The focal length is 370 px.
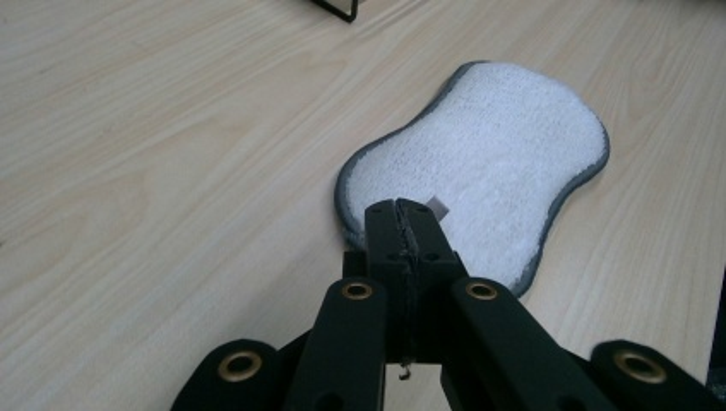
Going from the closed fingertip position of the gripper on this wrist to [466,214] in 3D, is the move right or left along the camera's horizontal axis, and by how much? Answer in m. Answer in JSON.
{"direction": "right", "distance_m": 0.036}

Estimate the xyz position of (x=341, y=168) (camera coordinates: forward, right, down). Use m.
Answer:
(0.182, -0.010, -0.018)

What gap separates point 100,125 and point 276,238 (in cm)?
10.9

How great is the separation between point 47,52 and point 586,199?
1.014ft

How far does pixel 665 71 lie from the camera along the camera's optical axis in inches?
10.93

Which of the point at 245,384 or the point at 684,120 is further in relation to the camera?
the point at 684,120

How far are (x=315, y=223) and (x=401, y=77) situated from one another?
0.385 ft

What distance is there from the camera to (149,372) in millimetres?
132

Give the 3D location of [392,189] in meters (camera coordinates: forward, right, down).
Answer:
(0.170, 0.015, -0.007)

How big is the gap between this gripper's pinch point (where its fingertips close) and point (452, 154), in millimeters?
84

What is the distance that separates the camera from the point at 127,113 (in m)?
0.19

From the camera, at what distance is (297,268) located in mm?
159

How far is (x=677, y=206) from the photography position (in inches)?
8.17

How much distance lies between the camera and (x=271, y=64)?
0.732 feet

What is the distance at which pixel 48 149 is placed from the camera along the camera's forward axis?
173mm

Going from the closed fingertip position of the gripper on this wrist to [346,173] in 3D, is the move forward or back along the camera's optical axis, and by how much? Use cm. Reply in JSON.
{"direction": "forward", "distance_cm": 6.7}

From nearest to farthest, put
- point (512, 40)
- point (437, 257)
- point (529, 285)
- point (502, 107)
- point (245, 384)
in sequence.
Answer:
point (245, 384)
point (437, 257)
point (529, 285)
point (502, 107)
point (512, 40)

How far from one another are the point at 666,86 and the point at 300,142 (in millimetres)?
270

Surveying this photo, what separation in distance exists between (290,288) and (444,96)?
13.7cm

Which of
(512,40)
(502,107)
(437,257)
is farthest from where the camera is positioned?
(512,40)

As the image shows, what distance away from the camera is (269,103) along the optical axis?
20.6 centimetres

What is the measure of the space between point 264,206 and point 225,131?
0.05m

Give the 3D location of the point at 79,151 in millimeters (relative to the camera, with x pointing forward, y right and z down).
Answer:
(175, -134, -25)

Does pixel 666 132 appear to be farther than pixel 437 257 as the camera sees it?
Yes

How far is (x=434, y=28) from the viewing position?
0.27 meters

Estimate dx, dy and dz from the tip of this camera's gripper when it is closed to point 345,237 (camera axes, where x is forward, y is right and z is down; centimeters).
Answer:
(5.6, -1.8, 0.8)
